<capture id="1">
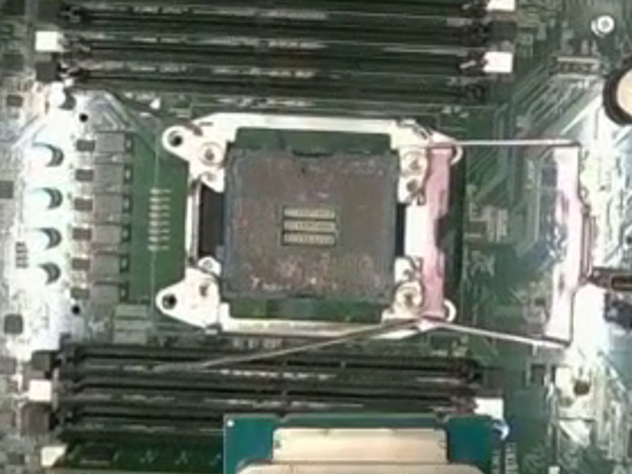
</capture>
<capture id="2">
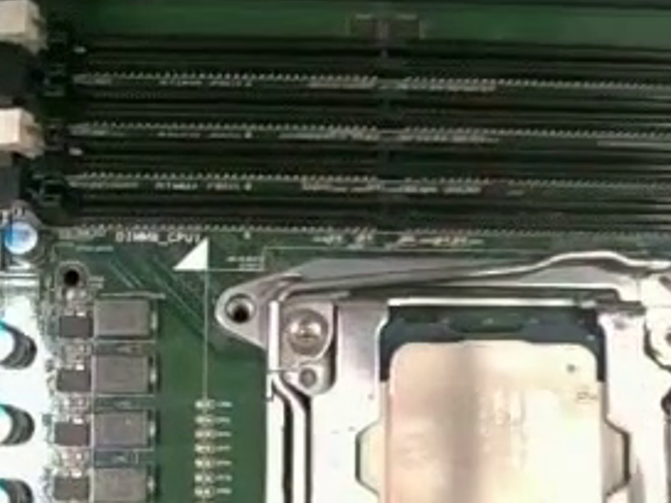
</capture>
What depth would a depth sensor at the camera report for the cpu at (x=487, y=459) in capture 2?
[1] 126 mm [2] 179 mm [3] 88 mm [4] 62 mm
2

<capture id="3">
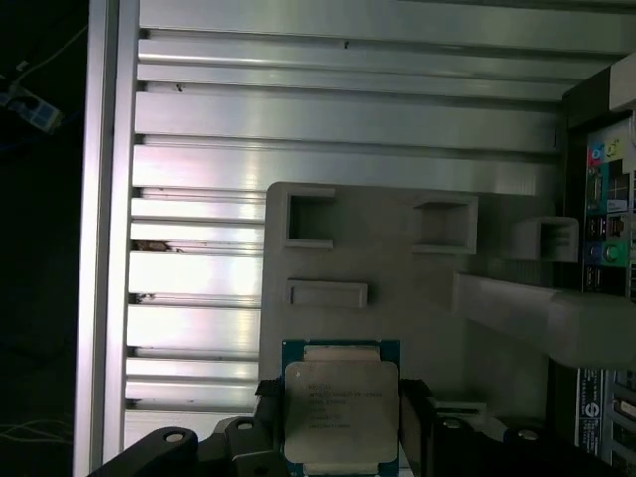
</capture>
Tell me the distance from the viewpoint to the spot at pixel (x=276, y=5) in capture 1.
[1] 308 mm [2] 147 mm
1

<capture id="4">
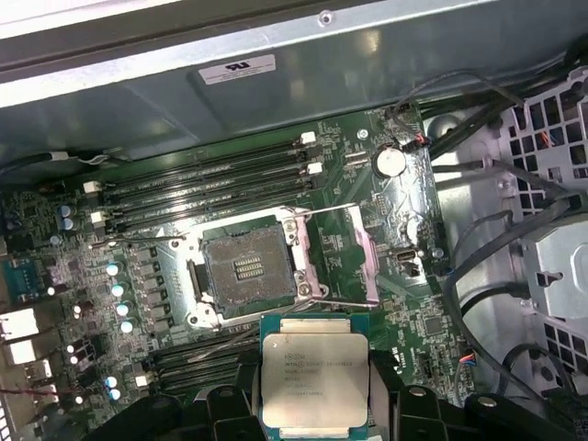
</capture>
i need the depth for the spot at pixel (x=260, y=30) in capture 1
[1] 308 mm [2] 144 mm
1

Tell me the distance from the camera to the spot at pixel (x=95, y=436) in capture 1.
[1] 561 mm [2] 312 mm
2

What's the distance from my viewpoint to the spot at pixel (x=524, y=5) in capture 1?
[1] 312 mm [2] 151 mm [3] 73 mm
1

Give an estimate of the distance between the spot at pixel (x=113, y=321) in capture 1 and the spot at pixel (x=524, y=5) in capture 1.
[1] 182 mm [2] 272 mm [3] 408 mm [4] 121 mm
1

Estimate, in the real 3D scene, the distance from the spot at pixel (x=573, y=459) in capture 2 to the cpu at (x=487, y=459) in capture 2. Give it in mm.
16 mm.

